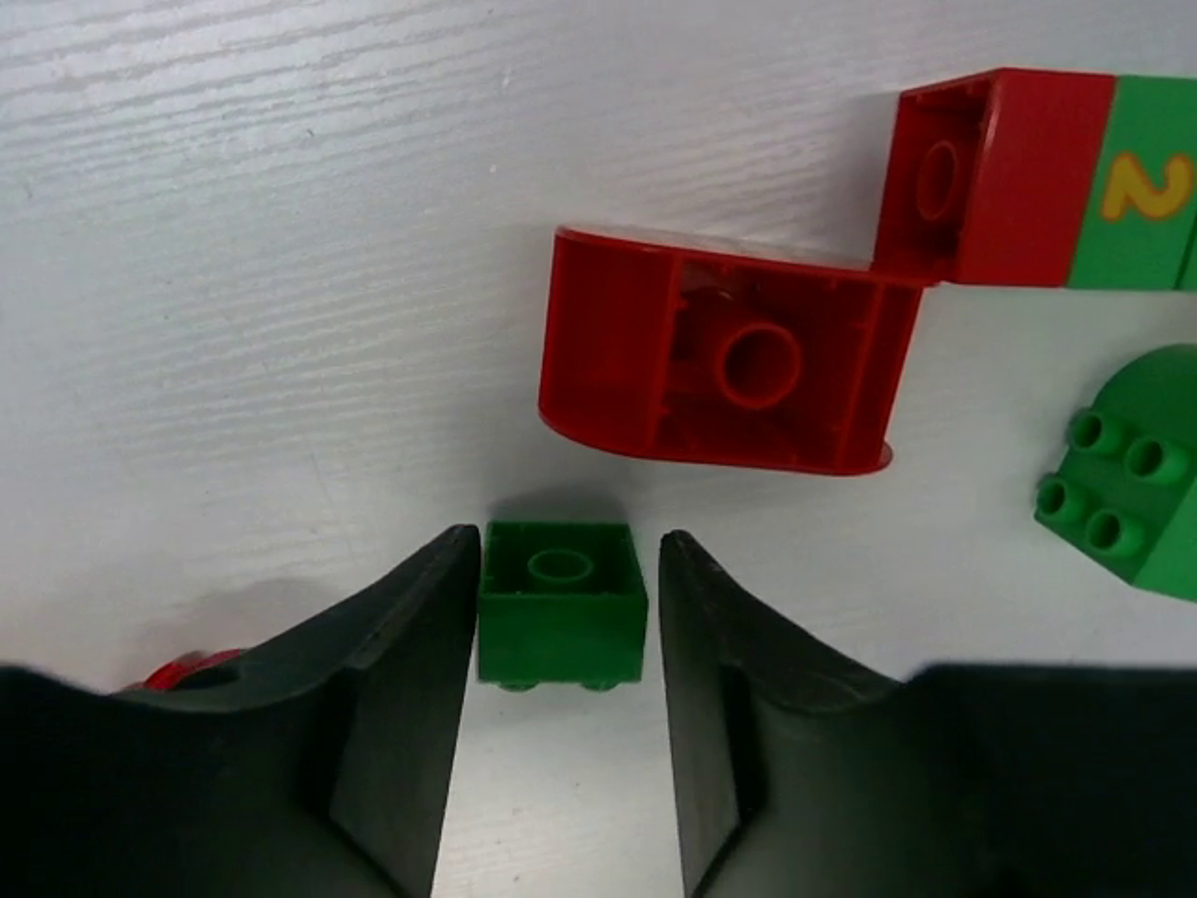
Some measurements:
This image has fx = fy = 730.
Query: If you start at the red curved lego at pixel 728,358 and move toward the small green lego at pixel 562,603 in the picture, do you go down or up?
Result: Down
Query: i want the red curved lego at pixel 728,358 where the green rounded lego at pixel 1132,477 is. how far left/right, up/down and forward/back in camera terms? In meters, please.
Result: 0.083 metres to the right; 0.019 metres down; 0.026 metres forward
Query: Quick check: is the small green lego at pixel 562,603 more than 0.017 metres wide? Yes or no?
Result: Yes
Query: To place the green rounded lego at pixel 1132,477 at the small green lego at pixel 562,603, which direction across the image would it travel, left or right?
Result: Left
